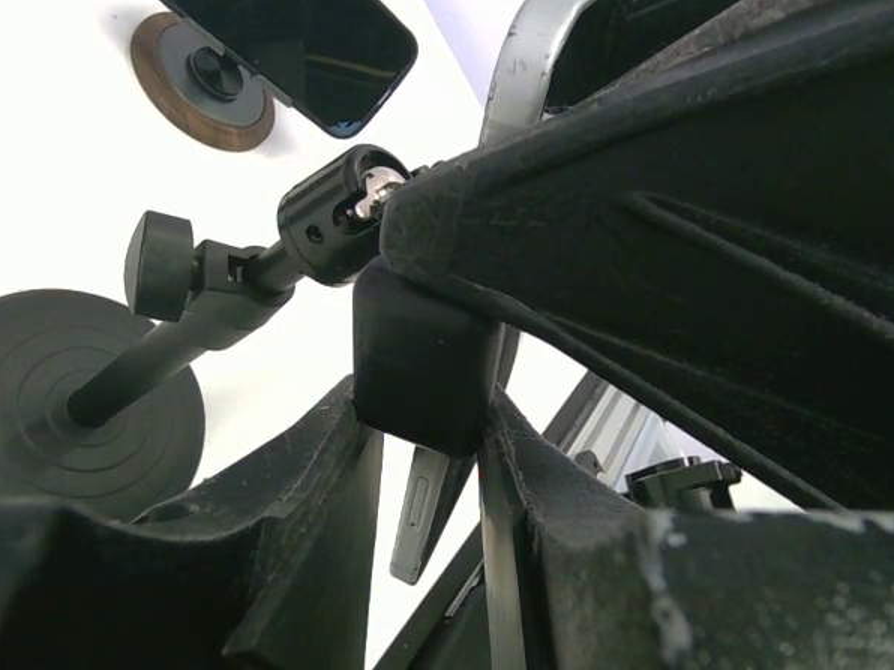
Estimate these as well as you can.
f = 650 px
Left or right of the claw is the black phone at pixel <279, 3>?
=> Easy: left.
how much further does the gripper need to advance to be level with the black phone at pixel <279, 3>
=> Around 25.5 cm forward.
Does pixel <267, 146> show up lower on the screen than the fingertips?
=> No.
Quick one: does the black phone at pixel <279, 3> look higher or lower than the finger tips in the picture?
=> The black phone at pixel <279, 3> is higher in the picture.
